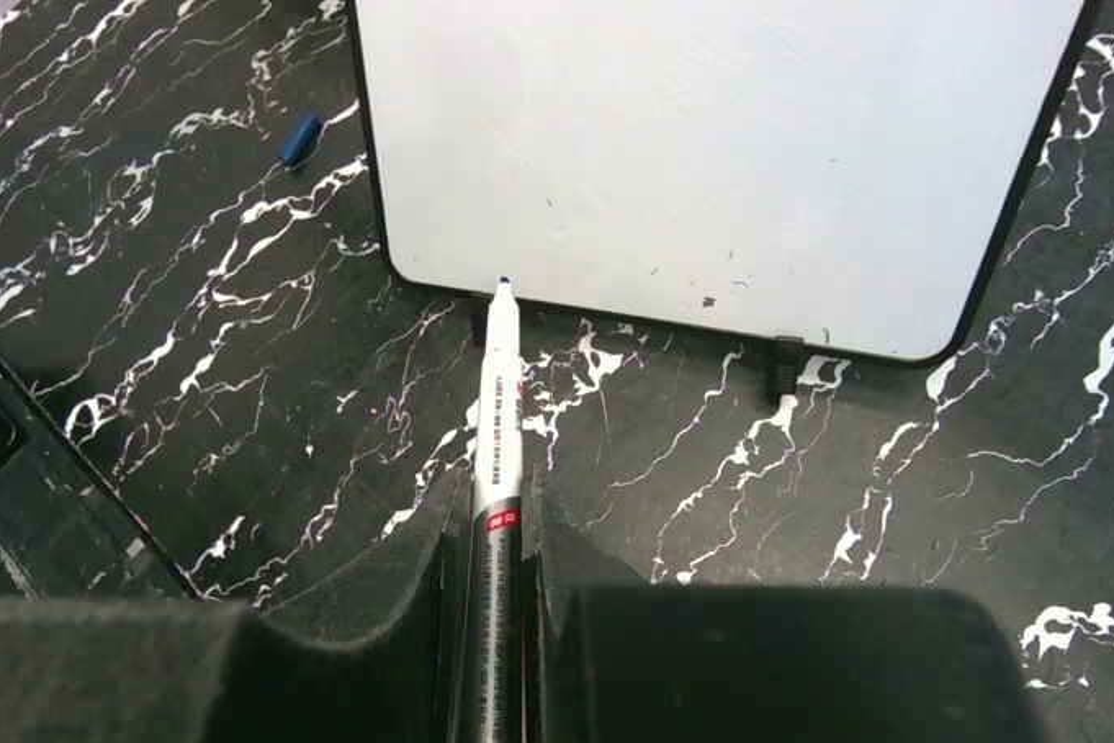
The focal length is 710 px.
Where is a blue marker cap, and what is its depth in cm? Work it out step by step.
Position in the image: (305, 135)
Endpoints: (283, 163), (316, 116)
Size in the image = √((316 - 283)² + (163 - 116)²) = 57 px
Actual size ≈ 4.0 cm
Depth = focal length · actual size / size in the image = 710 · 4.0 / 57 = 49.8 cm
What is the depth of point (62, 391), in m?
0.452
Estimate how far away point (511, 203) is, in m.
0.354
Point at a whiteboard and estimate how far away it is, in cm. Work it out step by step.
Position in the image: (723, 164)
Endpoints: (377, 180), (1016, 180)
Size in the image = 1016 - 377 = 639 px
Actual size ≈ 29.0 cm
Depth = focal length · actual size / size in the image = 710 · 29.0 / 639 = 32.2 cm
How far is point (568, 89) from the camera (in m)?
0.314
